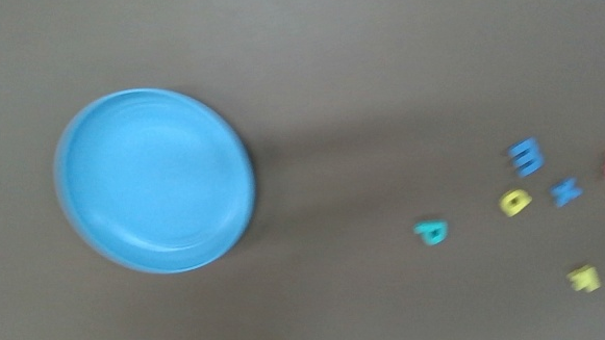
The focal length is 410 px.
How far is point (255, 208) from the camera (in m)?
0.449
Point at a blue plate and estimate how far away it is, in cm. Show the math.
Location: (155, 175)
Edges: (64, 135), (245, 225)
Apparent size = √((245 - 64)² + (225 - 135)²) = 202 px
True size ≈ 20.0 cm
Depth = focal length · true size / apparent size = 410 · 20.0 / 202 = 40.6 cm
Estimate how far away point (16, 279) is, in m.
0.473
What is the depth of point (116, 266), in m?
0.469
